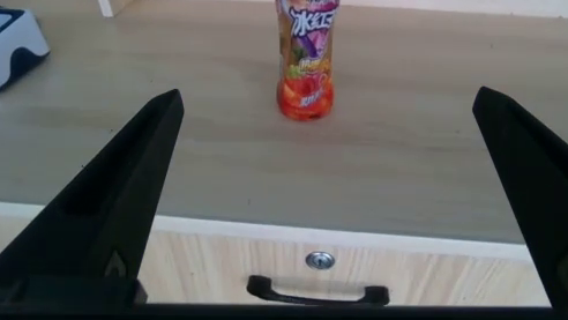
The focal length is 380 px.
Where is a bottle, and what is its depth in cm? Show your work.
Location: (307, 12)
Opposite edges: (277, 14), (335, 14)
Size in pixels = 335 - 277 = 58 px
Physical size ≈ 5.2 cm
Distance from the camera = focal length * physical size / size in pixels = 380 * 5.2 / 58 = 34.1 cm
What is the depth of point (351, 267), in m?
0.311
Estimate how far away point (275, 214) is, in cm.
31.3
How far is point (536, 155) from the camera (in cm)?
9.4
